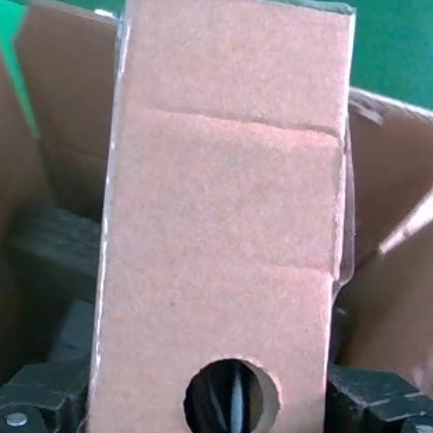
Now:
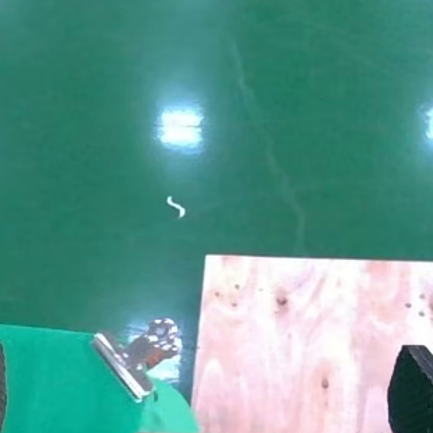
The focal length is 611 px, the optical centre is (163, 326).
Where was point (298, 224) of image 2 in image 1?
out of view
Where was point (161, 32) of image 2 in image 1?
out of view
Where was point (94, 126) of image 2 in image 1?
out of view
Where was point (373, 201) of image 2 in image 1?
out of view
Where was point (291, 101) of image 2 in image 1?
out of view
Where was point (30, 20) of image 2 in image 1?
out of view
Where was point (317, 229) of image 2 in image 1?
out of view
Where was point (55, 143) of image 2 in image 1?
out of view
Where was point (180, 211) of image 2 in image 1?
out of view
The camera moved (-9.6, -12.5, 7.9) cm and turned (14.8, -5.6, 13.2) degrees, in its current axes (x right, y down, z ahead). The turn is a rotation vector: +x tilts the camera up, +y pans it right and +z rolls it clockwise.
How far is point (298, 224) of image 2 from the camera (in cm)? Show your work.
Match in image 1: out of view, so can't triangulate
Depth by eye ≈ 58.9 cm
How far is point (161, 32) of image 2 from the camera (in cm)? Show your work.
Match in image 1: out of view, so can't triangulate
Depth by eye ≈ 71.6 cm
